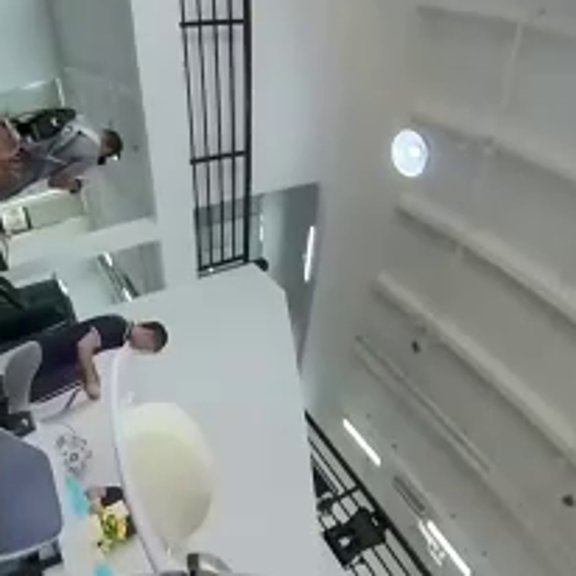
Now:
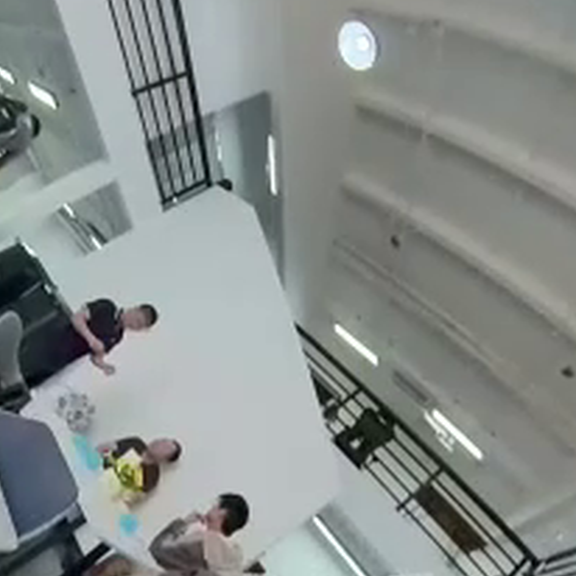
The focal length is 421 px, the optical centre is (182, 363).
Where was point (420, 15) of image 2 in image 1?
[474, 132]
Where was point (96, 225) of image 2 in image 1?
[131, 278]
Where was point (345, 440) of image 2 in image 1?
[334, 536]
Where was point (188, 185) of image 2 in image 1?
[226, 258]
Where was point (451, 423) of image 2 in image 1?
[444, 536]
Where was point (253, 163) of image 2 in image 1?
[291, 249]
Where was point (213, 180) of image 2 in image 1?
[251, 258]
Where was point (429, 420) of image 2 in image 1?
[422, 530]
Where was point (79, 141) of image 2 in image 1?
[132, 196]
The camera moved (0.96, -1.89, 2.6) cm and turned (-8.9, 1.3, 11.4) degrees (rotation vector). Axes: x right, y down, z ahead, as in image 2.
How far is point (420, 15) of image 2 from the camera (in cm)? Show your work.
Same point in image 1: (474, 132)
Lens distortion: too large to triangulate
Depth by eye ≈ 352.7 cm
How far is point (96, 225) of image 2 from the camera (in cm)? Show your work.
Same point in image 1: (131, 278)
Lens distortion: small
With the camera's turn undone = (131, 278) rotated by (8.9, -1.3, -11.4) degrees = (96, 221)
Shift in y = 221 - 225 = -4 px, too small to triangulate
Depth by eye ≈ 560.8 cm
